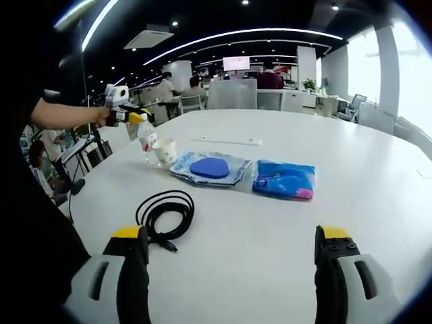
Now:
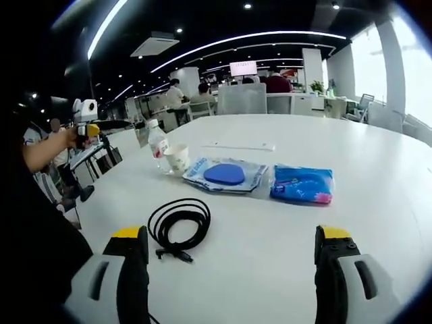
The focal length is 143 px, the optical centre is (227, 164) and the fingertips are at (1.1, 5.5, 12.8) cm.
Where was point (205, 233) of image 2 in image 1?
[189, 224]
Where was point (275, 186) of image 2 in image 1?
[257, 180]
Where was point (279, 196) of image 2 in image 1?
[261, 189]
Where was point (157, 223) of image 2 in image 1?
[144, 215]
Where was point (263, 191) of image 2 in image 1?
[246, 185]
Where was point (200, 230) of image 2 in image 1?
[184, 221]
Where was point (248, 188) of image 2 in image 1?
[231, 182]
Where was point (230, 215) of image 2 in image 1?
[214, 207]
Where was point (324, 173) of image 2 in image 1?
[306, 170]
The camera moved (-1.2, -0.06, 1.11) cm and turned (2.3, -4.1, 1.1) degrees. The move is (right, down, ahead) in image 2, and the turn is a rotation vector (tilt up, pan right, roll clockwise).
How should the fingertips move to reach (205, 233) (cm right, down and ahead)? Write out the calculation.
Match in image 1: (189, 224)
Lens distortion: small
With the camera's turn undone = (189, 224) rotated by (-2.3, 4.1, -1.1) degrees = (200, 230)
Shift in x = 200 - 205 = -5 px, too small to triangulate
Depth ≈ 22.9 cm
Right of the camera ≈ -3.9 cm
Down from the camera ≈ 12.2 cm
From the fingertips = (right, down, depth) - fingertips = (-3.9, 12.2, 22.9) - (1.1, 5.5, 12.8) = (-5.0, 6.7, 10.1) cm
Between the fingers? no
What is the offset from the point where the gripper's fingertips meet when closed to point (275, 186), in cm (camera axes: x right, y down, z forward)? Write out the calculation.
Match in image 1: (257, 180)
Lens distortion: small
With the camera's turn undone = (257, 180) rotated by (-2.3, 4.1, -1.1) degrees = (268, 185)
Shift in x = 268 - 275 = -7 px, too small to triangulate
Depth ≈ 28.1 cm
Right of the camera ≈ 9.8 cm
Down from the camera ≈ 4.5 cm
From the fingertips = (right, down, depth) - fingertips = (9.8, 4.5, 28.1) - (1.1, 5.5, 12.8) = (8.7, -1.0, 15.3) cm
Between the fingers? no
